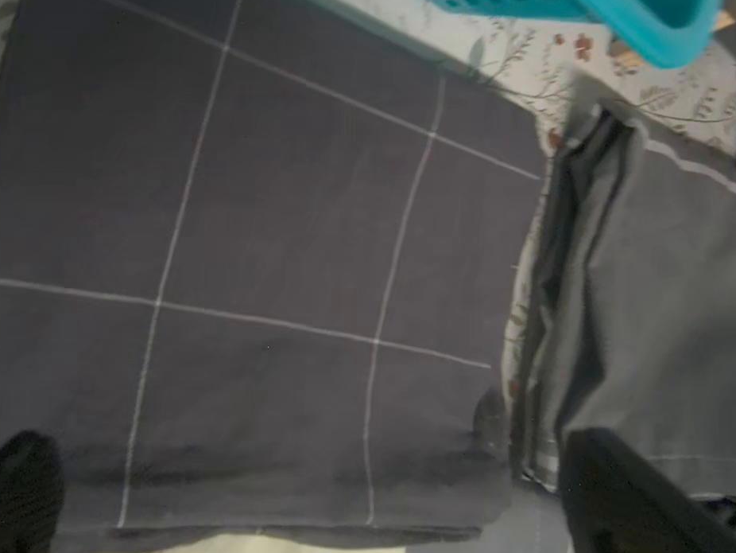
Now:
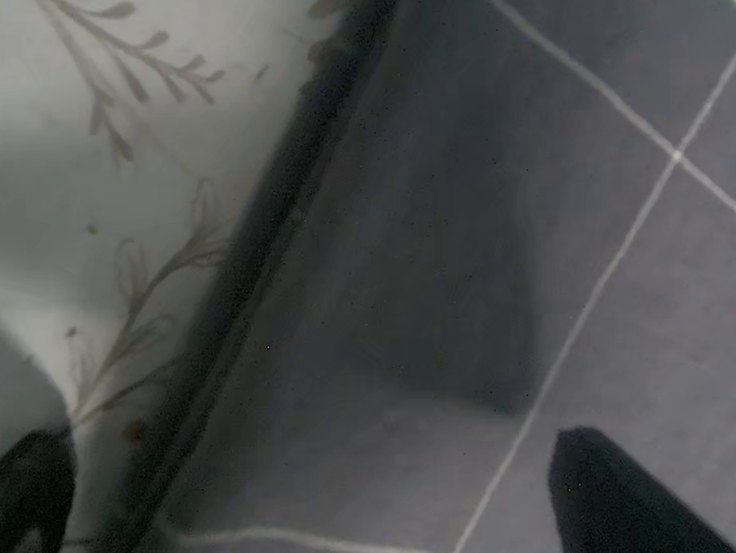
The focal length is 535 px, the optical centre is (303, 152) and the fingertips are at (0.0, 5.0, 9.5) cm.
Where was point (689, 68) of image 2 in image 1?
[218, 2]
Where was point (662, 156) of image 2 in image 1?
[215, 49]
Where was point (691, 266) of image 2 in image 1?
[262, 107]
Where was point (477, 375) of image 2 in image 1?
[135, 185]
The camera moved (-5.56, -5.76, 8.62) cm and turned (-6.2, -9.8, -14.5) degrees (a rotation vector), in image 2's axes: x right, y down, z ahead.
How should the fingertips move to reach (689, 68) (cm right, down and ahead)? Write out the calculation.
Match in image 1: (218, 2)
Lens distortion: small
Without the rotation = (218, 2) rotated by (6.2, 9.8, 14.5) degrees = (357, -67)
Shift in x = 357 - 689 = -332 px
Pixels from centre = 357 - 303 = 54 px
Depth = (focal length · move right - pixels from centre · move ahead) / shift = (535 · (-5.56) - 54 · 8.62) / (-332) = (-2974.6 - 465.48) / (-332) = -3440.08 / (-332) = 10.4 cm
Right of the camera = (x - centre x) · depth / focal length = (689 - 303) · 10.4 / 535 = 7.5 cm
Down from the camera = (y - centre y) · depth / focal length = (68 - 152) · 10.4 / 535 = -1.6 cm
From the fingertips = (right, down, depth) - fingertips = (7.5, -1.6, 10.4) - (0.0, 5.0, 9.5) = (7.5, -6.6, 0.9) cm
Between the fingers? no
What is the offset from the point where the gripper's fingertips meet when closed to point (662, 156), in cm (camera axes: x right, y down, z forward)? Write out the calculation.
Match in image 1: (215, 49)
Lens distortion: small
Without the rotation = (215, 49) rotated by (6.2, 9.8, 14.5) degrees = (342, -19)
Shift in x = 342 - 662 = -320 px
Pixels from centre = 342 - 303 = 39 px
Depth = (focal length · move right - pixels from centre · move ahead) / shift = (535 · (-5.56) - 39 · 8.62) / (-320) = (-2974.6 - 336.18) / (-320) = -3310.78 / (-320) = 10.3 cm
Right of the camera = (x - centre x) · depth / focal length = (662 - 303) · 10.3 / 535 = 6.9 cm
Down from the camera = (y - centre y) · depth / focal length = (156 - 152) · 10.3 / 535 = 0.1 cm
From the fingertips = (right, down, depth) - fingertips = (6.9, 0.1, 10.3) - (0.0, 5.0, 9.5) = (6.9, -4.9, 0.8) cm
Between the fingers? no
